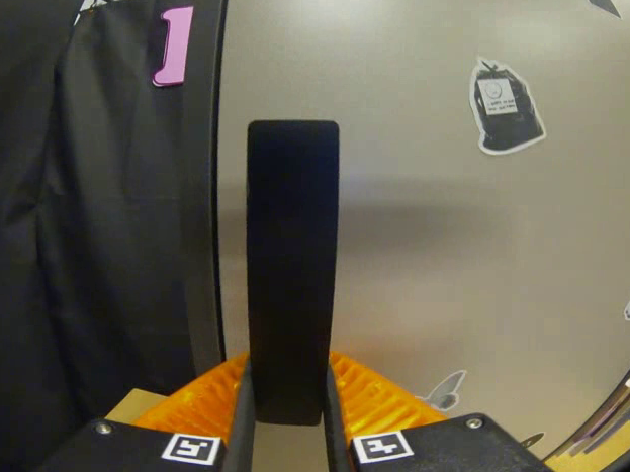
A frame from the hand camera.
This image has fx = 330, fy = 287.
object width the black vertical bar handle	27 millimeters
